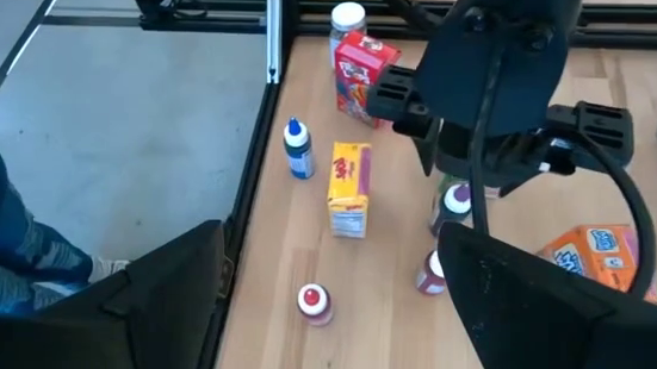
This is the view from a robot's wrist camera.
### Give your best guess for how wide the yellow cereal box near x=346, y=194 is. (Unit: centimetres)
3.9 centimetres

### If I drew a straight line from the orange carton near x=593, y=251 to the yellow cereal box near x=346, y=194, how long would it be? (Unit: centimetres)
22.0 centimetres

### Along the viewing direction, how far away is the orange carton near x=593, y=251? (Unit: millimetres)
334 millimetres

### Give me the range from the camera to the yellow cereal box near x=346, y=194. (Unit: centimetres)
38.6 centimetres

